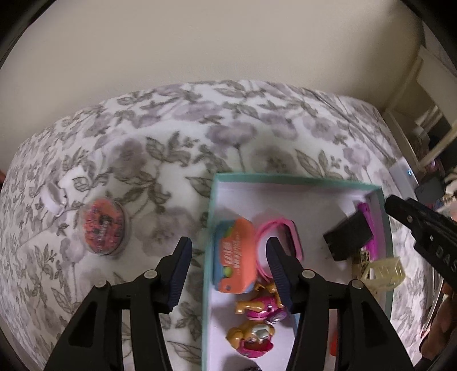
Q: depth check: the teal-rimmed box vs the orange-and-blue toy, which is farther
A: The teal-rimmed box
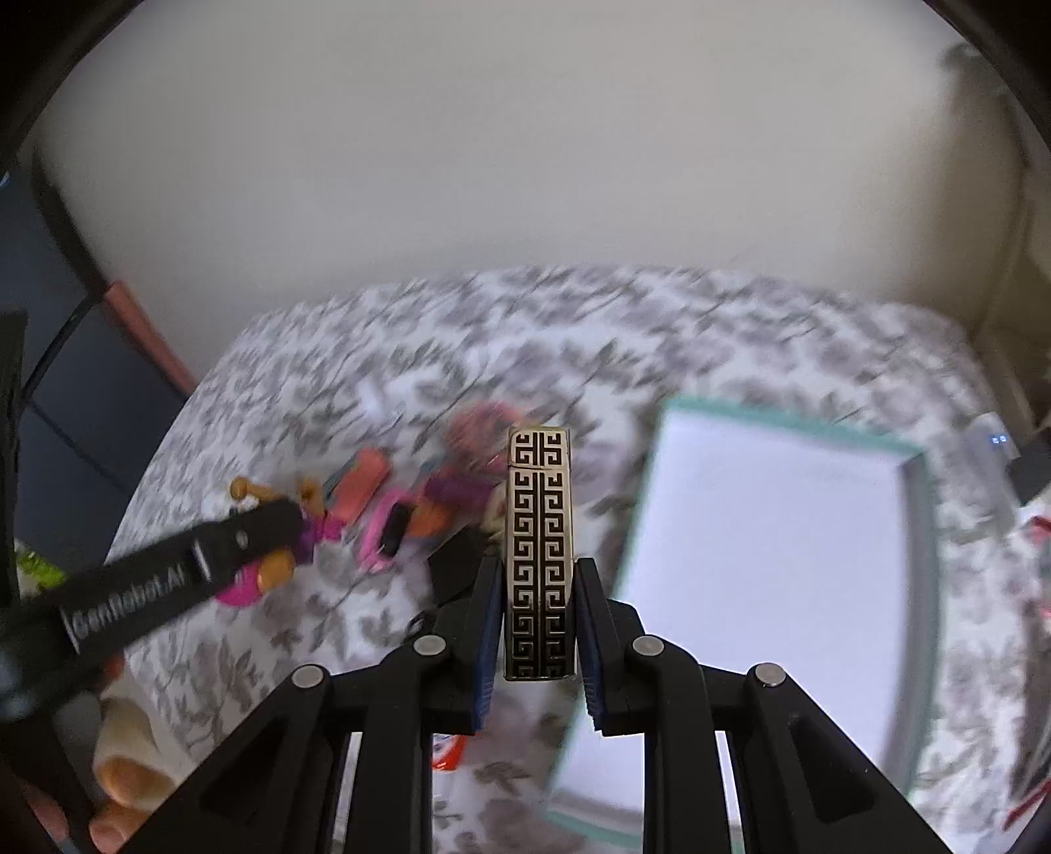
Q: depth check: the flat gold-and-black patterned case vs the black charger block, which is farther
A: The black charger block
